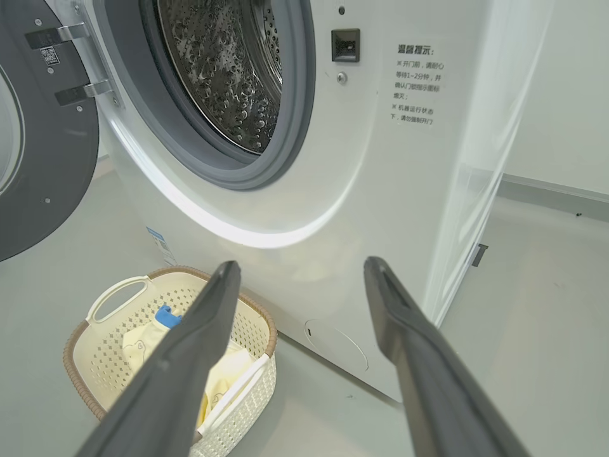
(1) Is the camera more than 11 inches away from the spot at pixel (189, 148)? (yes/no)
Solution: yes
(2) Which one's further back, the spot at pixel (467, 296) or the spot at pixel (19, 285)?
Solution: the spot at pixel (19, 285)
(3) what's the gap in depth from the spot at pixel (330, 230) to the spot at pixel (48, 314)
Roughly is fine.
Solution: roughly 15 inches
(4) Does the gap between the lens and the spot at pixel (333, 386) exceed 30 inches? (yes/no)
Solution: no
